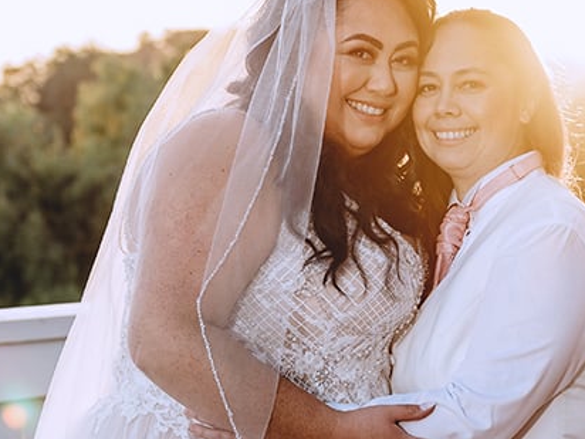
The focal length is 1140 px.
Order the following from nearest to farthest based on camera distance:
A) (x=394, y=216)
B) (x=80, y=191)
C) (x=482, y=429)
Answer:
(x=482, y=429), (x=394, y=216), (x=80, y=191)

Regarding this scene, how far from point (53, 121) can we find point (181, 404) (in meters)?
27.9

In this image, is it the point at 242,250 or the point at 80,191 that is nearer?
the point at 242,250

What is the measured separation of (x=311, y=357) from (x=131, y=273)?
0.36 m

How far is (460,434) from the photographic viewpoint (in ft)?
6.29

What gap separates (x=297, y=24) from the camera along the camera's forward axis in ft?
6.76

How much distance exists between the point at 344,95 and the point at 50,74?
29.7 m

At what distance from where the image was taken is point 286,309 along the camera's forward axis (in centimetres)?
204

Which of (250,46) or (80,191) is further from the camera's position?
(80,191)

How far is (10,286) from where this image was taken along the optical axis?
77.0ft

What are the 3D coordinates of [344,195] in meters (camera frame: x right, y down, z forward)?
(0.10, -0.05, 2.19)

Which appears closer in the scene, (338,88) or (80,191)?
(338,88)

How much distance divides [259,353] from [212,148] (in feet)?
1.24

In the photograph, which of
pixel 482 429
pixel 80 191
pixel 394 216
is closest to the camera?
pixel 482 429

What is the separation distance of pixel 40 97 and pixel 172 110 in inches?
1166

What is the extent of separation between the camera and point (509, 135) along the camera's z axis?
220 centimetres

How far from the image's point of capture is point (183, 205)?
6.34ft

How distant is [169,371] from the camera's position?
196 cm

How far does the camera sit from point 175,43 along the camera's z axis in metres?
29.0

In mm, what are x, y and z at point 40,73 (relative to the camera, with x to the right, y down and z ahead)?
(-6839, -3971, 31201)

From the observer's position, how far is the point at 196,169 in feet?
6.40

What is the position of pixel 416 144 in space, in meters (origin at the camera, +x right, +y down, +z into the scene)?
(0.26, -0.16, 2.41)

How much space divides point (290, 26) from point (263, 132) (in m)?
0.22
